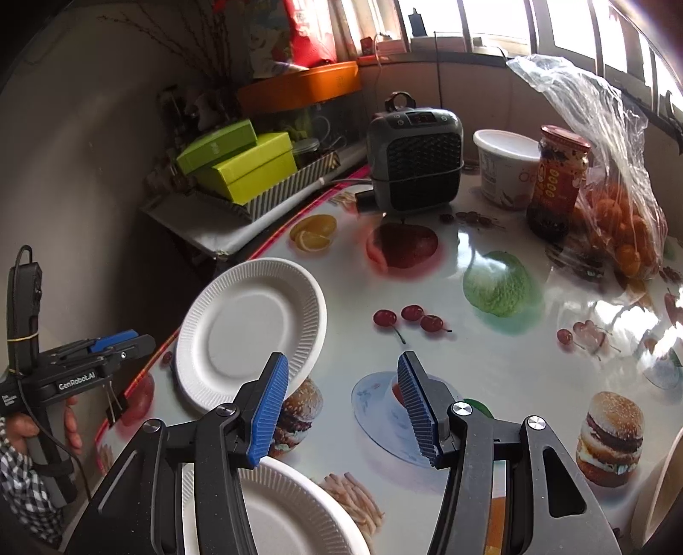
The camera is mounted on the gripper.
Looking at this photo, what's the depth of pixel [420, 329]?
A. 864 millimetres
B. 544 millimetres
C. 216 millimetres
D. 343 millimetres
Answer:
C. 216 millimetres
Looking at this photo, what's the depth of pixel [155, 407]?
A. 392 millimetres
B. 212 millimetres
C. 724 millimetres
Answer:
B. 212 millimetres
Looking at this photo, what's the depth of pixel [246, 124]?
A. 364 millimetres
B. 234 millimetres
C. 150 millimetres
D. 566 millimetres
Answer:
A. 364 millimetres
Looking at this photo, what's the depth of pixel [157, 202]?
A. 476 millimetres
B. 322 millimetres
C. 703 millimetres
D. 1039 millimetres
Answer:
C. 703 millimetres
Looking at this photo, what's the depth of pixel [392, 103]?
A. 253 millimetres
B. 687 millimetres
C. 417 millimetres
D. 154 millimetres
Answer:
A. 253 millimetres
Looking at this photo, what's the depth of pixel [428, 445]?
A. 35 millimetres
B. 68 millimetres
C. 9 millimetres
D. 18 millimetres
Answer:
B. 68 millimetres
